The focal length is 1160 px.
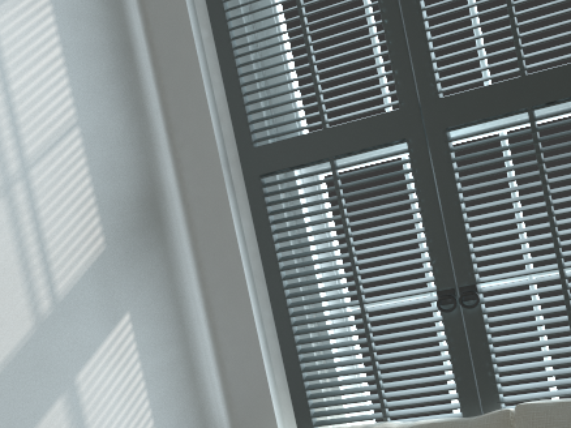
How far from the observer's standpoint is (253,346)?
254 centimetres

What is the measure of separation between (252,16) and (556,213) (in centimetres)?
81

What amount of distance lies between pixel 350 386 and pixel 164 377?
409 millimetres

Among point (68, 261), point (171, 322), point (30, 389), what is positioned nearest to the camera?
point (30, 389)

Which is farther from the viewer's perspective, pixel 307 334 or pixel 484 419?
pixel 307 334

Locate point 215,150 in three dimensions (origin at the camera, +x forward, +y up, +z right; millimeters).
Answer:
(2551, 135, -150)

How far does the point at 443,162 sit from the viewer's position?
226 cm

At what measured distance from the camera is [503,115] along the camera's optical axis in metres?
2.19

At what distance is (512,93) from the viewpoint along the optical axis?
7.14ft

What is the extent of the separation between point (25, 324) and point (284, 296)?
0.59 metres

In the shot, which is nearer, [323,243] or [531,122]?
[531,122]

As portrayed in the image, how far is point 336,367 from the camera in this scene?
2.41m

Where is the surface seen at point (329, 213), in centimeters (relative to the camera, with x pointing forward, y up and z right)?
(252, 0, 10)

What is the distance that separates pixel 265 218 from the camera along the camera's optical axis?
2473 mm

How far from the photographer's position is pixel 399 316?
233 centimetres

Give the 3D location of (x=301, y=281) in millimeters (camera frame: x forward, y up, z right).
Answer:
(2518, -147, 36)

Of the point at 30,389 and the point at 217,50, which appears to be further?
the point at 217,50

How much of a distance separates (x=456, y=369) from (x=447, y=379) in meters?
0.03

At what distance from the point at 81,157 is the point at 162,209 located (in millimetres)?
254

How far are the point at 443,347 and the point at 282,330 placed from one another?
1.22ft

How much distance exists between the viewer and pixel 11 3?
7.39 feet

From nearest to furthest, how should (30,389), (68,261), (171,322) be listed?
(30,389), (68,261), (171,322)

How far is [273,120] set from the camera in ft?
8.31
